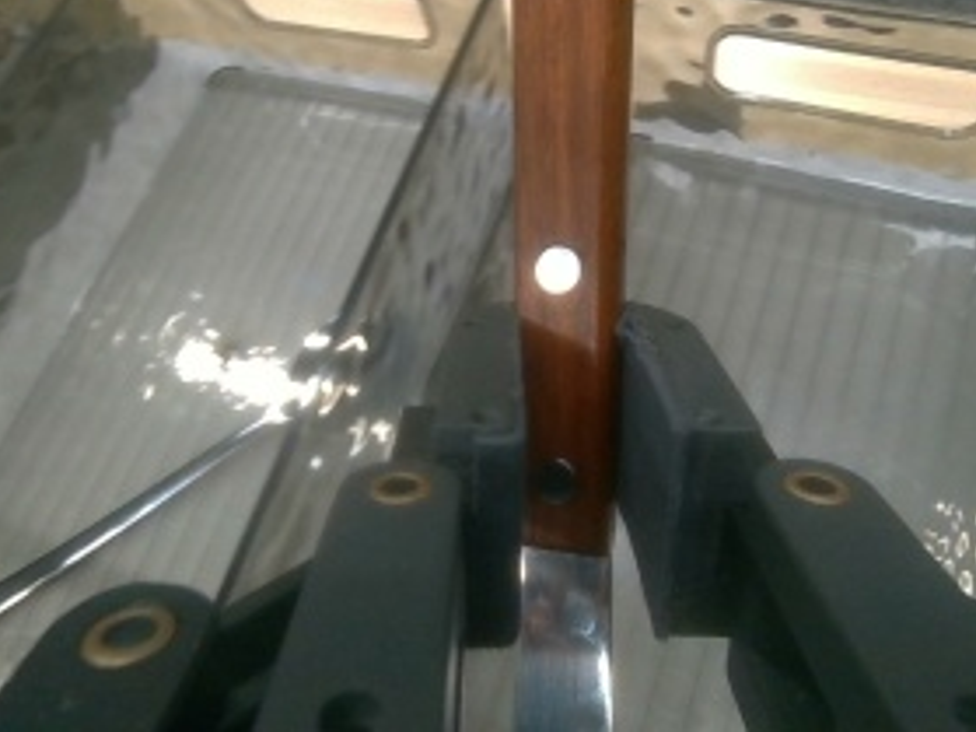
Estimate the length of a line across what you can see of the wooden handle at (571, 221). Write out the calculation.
Physical size ≈ 1.1 cm
Edge pixels: (520, 220), (621, 222)
Size in the image = √((621 - 520)² + (222 - 220)²) = 101 px
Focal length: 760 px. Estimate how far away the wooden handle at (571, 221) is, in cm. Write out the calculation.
Depth = focal length × physical size / size in the image = 760 × 1.1 / 101 = 8.3 cm
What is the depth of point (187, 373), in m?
0.280
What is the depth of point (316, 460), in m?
0.194
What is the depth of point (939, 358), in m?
0.242
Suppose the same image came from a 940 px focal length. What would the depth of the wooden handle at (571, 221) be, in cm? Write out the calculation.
Depth = focal length × physical size / size in the image = 940 × 1.1 / 101 = 10.2 cm
